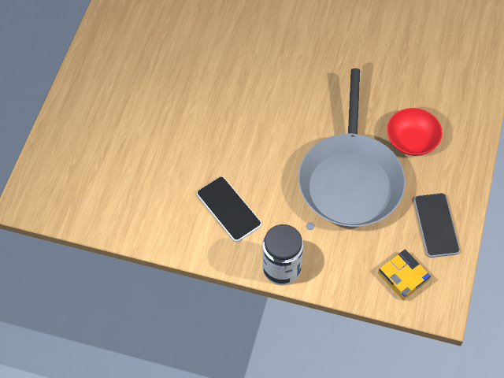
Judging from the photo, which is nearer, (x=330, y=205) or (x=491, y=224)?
(x=330, y=205)

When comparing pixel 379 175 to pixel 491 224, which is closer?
pixel 379 175

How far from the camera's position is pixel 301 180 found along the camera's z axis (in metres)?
2.168

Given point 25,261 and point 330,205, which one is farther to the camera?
point 25,261

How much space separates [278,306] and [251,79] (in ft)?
3.182

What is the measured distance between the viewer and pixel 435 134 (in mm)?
2252

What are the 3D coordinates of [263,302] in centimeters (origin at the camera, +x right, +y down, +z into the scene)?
(3.6, 36.1, 308.2)

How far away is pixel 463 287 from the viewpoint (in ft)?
6.831

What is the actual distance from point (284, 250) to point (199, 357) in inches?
43.83

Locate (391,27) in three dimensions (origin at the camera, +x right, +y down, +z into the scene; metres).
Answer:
(0.351, -0.405, 2.427)

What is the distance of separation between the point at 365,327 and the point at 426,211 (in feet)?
3.139

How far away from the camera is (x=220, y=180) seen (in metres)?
2.204

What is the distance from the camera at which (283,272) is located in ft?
6.654

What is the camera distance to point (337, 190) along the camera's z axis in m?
2.195

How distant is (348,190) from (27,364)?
1319 mm

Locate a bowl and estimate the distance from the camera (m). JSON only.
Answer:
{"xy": [414, 131], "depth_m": 2.271}

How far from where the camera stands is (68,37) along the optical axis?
3.601 metres

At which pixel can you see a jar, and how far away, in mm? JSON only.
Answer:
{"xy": [282, 253], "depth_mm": 1974}

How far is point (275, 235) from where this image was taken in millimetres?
1994
